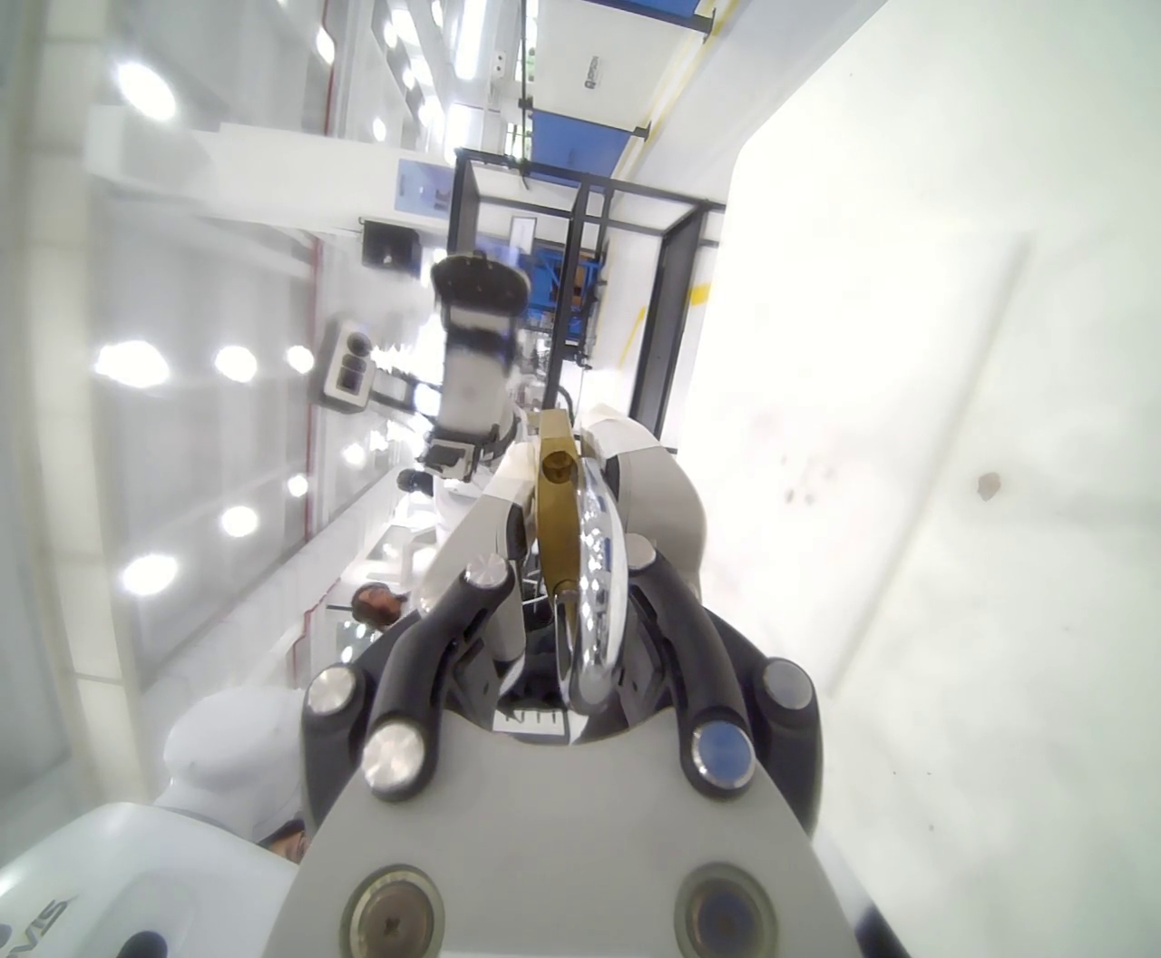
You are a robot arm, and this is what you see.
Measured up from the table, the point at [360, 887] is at 244 mm.
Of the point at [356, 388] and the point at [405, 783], the point at [405, 783] is lower.
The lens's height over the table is 233 mm.
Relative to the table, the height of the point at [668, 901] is 210 mm.
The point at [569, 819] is 220 mm above the table.
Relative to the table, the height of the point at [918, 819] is 0 mm.
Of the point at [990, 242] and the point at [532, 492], the point at [532, 492] is higher.
